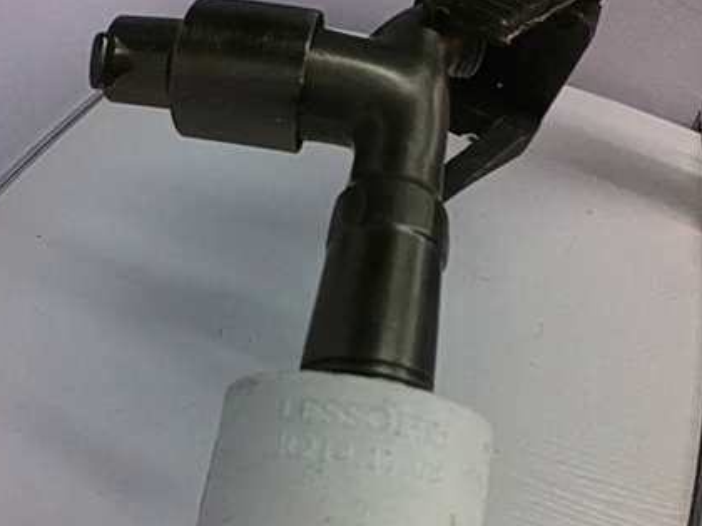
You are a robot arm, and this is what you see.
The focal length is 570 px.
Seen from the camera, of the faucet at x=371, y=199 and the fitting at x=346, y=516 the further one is the faucet.
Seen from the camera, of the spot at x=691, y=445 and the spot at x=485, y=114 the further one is the spot at x=691, y=445.
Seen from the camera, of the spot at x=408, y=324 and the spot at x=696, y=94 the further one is the spot at x=696, y=94.
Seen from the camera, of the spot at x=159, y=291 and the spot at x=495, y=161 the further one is the spot at x=159, y=291.
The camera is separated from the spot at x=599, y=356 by 41.6 cm.
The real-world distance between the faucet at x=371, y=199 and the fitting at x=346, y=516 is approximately 4.9 cm.
